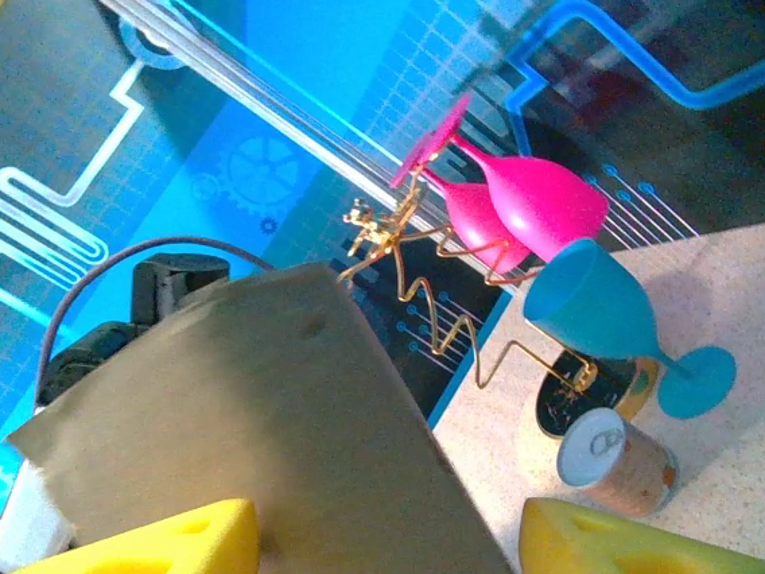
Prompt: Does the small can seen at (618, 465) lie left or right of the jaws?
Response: right

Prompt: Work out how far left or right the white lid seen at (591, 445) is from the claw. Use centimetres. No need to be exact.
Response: 18 centimetres right

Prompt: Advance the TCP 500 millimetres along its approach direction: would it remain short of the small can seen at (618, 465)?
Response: no

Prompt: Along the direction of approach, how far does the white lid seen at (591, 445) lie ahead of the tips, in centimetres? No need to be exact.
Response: 29 centimetres

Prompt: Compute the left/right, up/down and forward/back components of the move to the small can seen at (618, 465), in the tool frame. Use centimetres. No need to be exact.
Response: 19 centimetres right; 21 centimetres down; 26 centimetres forward

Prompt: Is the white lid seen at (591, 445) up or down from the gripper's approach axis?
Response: down

